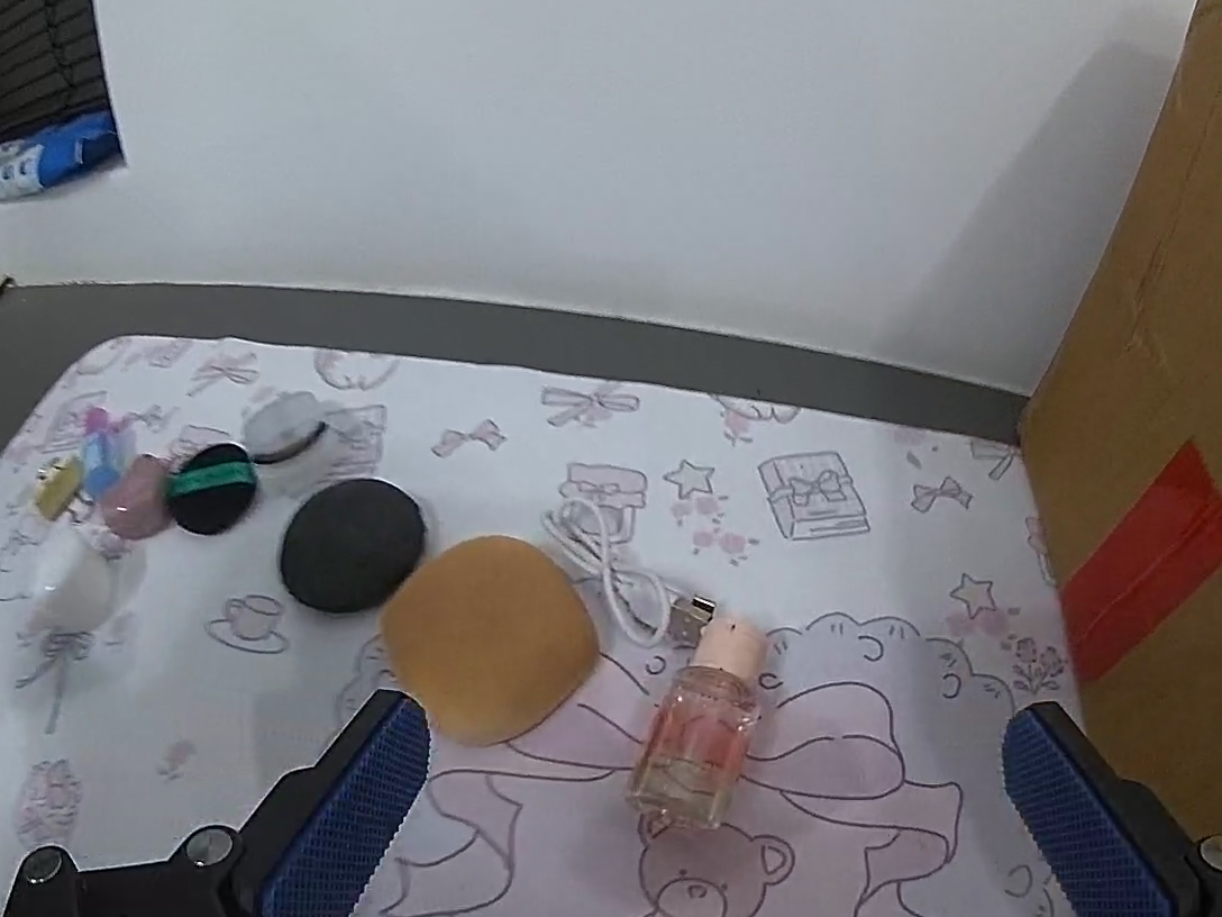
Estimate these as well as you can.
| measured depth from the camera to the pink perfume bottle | 18.1 centimeters. |
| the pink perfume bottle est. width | 2.8 centimeters. |
